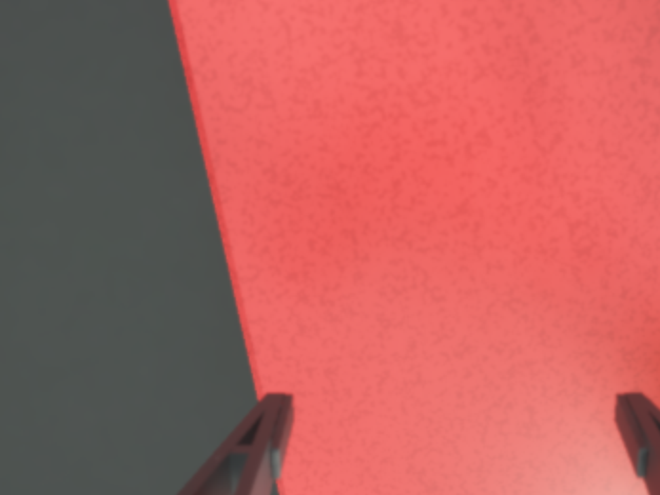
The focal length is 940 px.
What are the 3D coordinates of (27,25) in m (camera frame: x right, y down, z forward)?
(-0.330, -0.243, 1.074)

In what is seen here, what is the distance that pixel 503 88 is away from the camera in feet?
0.620

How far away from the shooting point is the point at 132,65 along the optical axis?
1.079 metres

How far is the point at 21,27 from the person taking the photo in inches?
42.32

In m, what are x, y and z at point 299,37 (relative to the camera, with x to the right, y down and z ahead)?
(-0.006, -0.042, 0.189)

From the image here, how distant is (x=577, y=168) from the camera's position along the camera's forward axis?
19.3 cm

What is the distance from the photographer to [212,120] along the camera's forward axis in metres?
0.196

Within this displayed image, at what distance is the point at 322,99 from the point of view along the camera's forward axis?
0.193 meters

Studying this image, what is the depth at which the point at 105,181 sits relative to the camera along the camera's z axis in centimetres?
112.8

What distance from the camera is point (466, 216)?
19.9 centimetres

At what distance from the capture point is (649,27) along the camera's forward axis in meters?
0.182

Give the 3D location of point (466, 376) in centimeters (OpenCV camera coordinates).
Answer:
(3.1, 2.9, 21.1)
